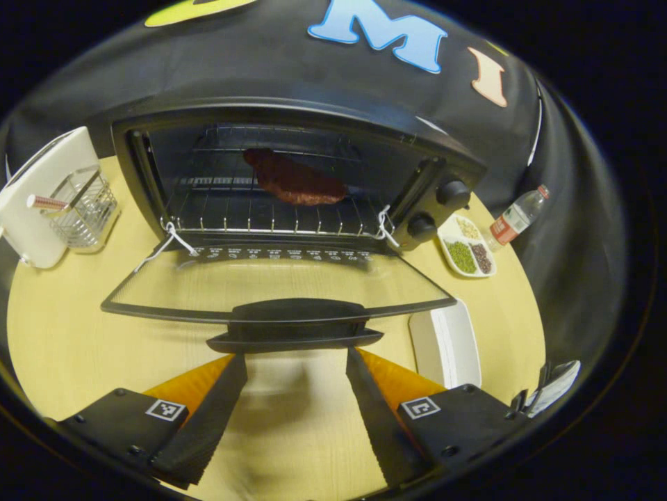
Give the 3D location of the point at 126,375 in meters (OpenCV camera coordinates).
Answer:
(-0.203, 0.150, 0.114)

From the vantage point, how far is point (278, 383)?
6.87 inches

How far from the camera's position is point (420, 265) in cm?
32.6

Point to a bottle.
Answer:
(516, 217)

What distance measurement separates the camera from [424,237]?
0.24m

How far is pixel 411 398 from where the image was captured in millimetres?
77

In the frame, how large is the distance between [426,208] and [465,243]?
9.03 inches

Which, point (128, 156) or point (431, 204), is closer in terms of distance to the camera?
point (128, 156)

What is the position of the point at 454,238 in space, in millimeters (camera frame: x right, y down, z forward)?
(233, -27, 381)

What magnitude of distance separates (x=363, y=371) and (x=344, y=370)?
0.11m

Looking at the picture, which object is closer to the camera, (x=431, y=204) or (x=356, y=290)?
(x=431, y=204)

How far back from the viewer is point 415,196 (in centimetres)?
21.9

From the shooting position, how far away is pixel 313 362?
199mm

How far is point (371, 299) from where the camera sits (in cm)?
25.5

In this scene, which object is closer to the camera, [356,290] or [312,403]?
[312,403]

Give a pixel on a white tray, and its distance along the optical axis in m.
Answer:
(448,341), 0.260 m

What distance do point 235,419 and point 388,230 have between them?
0.29m

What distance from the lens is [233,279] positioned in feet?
0.71

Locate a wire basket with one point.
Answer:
(83, 209)

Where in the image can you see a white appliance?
(42, 188)

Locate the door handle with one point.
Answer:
(295, 323)

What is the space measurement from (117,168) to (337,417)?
60.2 cm

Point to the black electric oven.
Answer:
(292,125)
